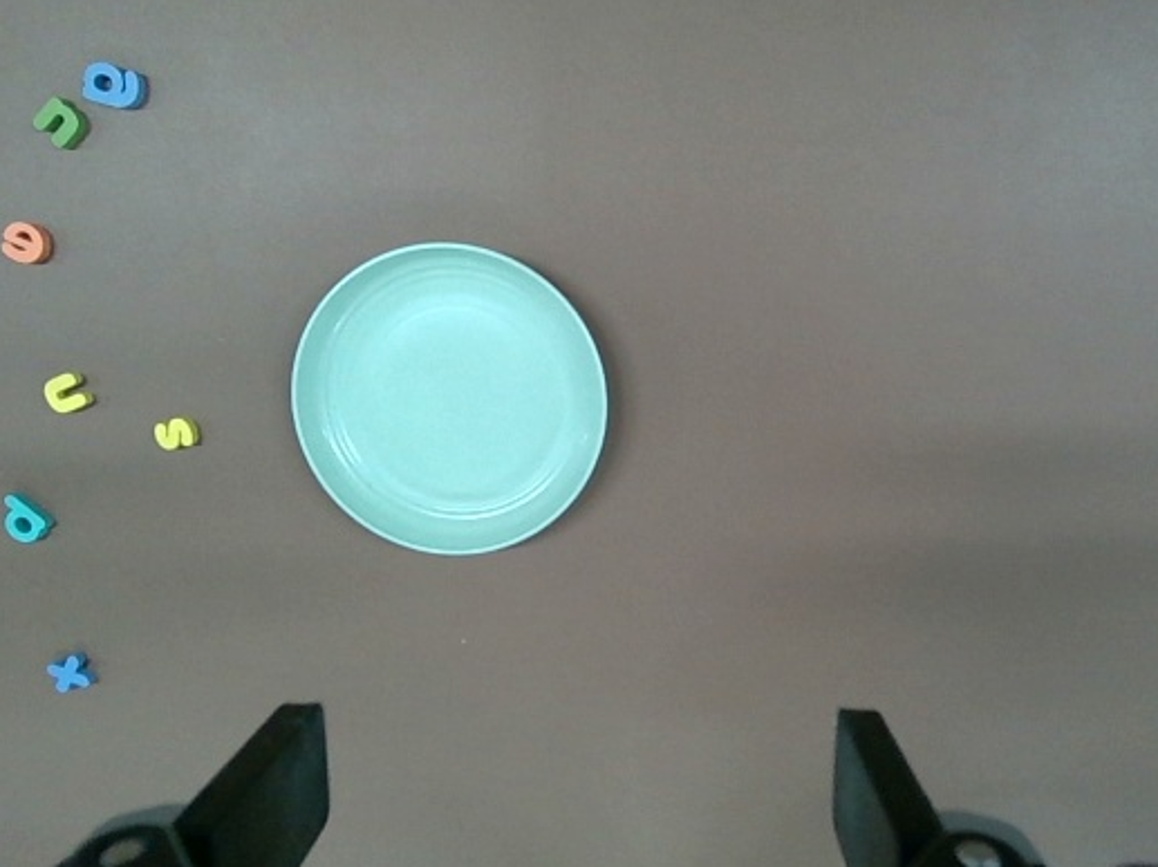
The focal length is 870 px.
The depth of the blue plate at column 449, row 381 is 56.3 cm.
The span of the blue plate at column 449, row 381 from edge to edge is 19.8 cm.
